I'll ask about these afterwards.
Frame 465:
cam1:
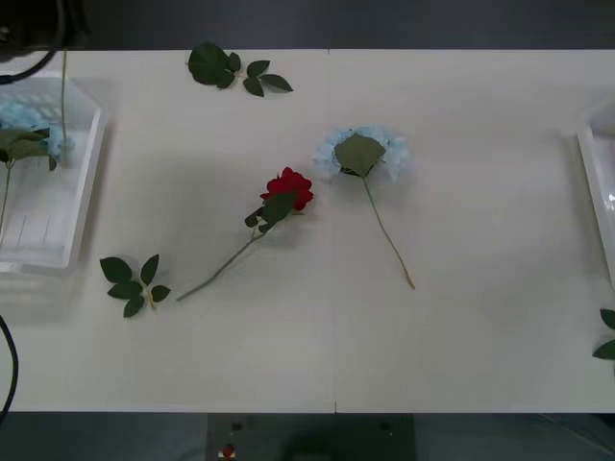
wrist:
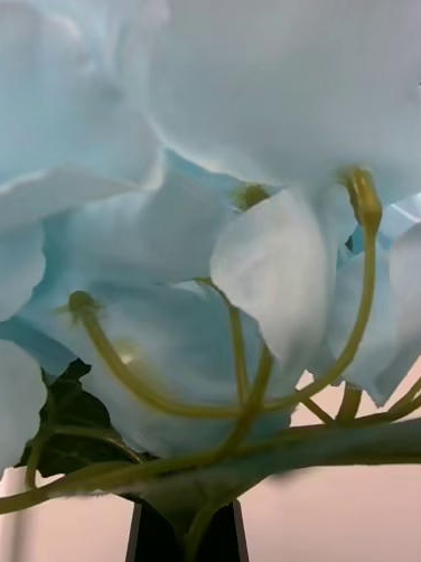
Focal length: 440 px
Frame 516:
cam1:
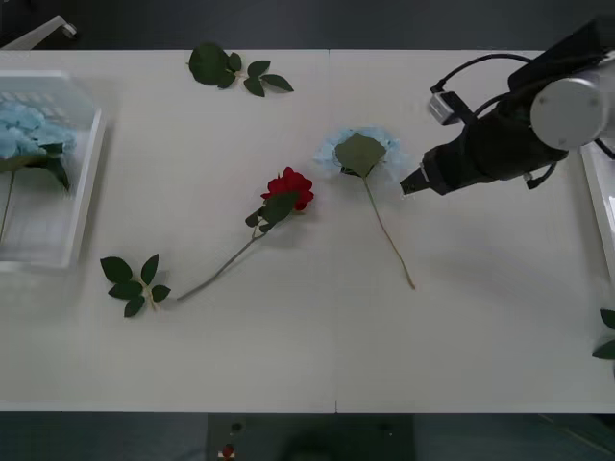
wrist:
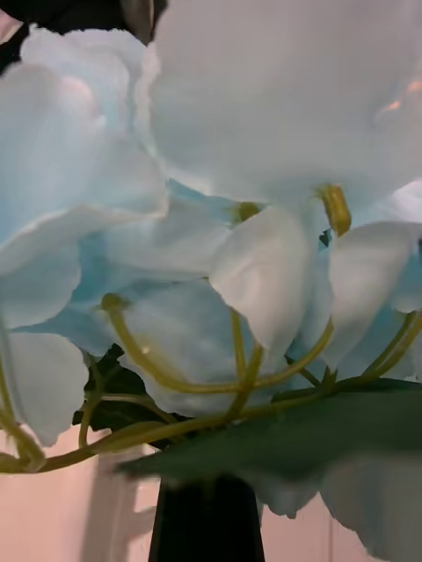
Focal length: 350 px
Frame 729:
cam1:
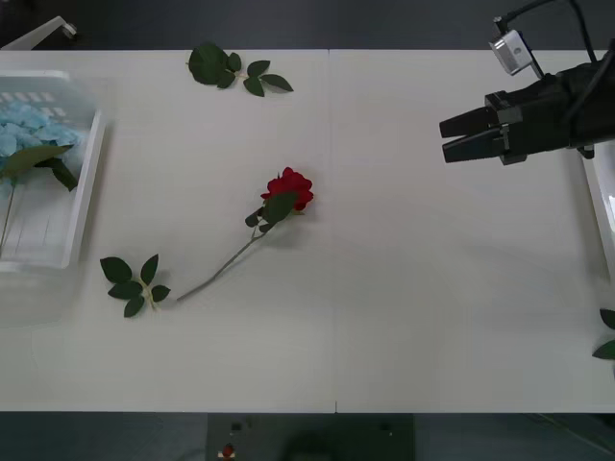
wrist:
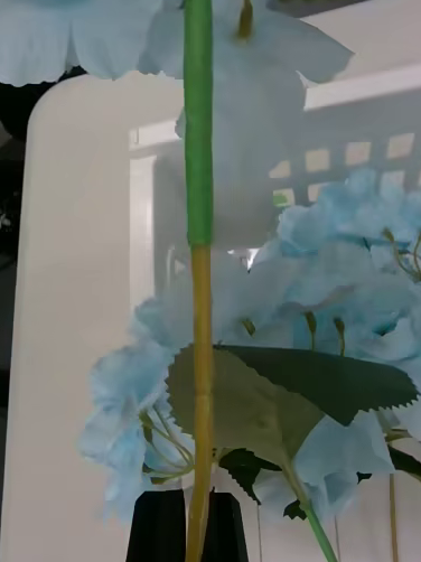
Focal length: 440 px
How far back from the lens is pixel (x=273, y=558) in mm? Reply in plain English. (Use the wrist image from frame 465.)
Roughly 361 millimeters.
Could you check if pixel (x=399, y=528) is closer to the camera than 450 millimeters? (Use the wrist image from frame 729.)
yep
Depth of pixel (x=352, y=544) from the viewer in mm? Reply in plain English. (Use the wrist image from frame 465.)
Around 375 millimeters.
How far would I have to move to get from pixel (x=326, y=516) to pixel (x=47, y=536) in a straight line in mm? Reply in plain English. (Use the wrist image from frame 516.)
~208 millimeters
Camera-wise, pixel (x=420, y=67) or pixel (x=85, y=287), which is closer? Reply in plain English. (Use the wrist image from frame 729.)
Pixel (x=420, y=67) is nearer.
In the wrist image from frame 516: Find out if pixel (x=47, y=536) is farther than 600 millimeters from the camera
nope
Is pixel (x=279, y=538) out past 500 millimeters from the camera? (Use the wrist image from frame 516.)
nope
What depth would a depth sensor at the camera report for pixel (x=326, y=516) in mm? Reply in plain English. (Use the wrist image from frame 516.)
Somewhere near 187 millimeters.
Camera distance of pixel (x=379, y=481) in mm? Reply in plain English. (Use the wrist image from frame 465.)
It's 403 millimeters away.
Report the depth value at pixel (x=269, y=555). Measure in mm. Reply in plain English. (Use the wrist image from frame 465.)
It's 361 millimeters away.
